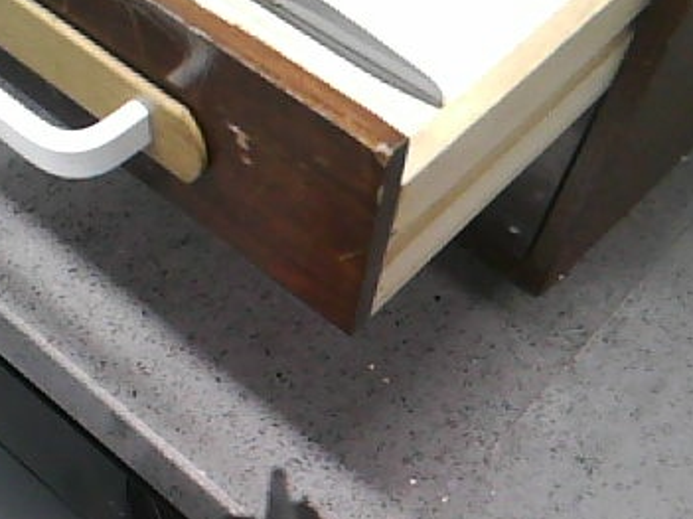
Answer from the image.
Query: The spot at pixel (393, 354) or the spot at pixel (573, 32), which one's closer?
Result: spot at pixel (573, 32)
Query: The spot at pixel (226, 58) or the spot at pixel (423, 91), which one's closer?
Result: spot at pixel (226, 58)
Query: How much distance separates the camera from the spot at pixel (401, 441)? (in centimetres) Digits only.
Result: 38.8
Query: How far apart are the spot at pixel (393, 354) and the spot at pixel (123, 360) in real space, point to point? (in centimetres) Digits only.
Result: 11.4
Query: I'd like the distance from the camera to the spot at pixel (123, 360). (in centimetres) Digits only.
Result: 39.0
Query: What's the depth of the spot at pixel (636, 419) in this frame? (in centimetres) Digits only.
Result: 41.4
